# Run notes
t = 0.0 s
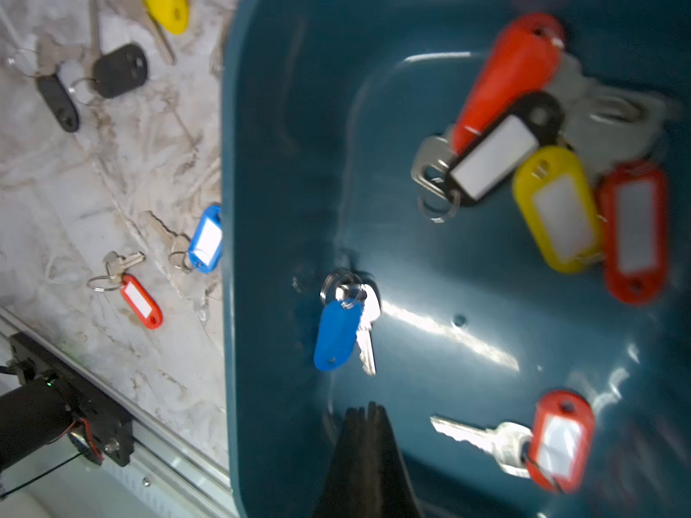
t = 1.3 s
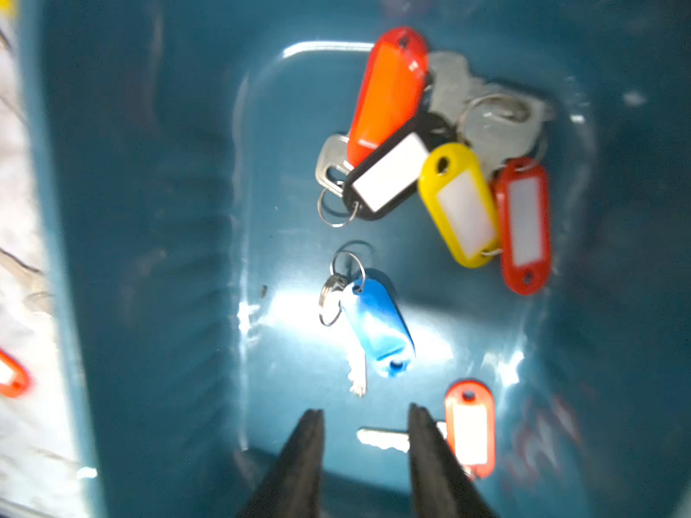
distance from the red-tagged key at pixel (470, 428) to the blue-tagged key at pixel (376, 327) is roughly 6.3 cm
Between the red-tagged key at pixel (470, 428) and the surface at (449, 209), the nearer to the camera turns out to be the surface at (449, 209).
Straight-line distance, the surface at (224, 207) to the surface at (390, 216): 7.0 cm.
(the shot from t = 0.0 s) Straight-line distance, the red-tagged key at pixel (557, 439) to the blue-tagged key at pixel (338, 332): 11.0 cm.
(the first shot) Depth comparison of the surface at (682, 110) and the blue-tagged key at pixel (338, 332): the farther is the blue-tagged key at pixel (338, 332).
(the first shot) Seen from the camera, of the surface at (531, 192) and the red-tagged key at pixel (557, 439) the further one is the red-tagged key at pixel (557, 439).
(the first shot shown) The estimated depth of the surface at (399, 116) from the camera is 12.6 cm.
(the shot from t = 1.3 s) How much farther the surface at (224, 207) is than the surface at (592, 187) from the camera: 3.0 cm.
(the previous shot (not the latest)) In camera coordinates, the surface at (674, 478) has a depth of 8.2 cm.
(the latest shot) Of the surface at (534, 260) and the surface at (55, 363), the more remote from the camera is the surface at (55, 363).
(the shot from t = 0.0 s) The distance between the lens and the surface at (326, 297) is 15.5 cm.
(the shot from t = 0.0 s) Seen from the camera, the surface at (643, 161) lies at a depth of 9.1 cm.
